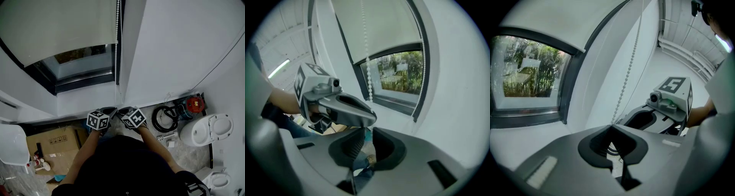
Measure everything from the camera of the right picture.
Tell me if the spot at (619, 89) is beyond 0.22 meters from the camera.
Yes.
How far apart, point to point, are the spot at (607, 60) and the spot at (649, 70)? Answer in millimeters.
Going straight from the spot at (607, 60) to the spot at (649, 70) covers 1694 millimeters.
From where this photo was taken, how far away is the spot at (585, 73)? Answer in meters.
The camera is separated from the spot at (585, 73) by 0.307 meters.
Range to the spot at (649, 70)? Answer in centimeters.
The distance from the camera to the spot at (649, 70) is 137.9 centimeters.
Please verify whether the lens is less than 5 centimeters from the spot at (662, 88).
No.
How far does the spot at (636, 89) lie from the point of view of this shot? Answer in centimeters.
The z-distance from the camera to the spot at (636, 89) is 110.7 centimeters.
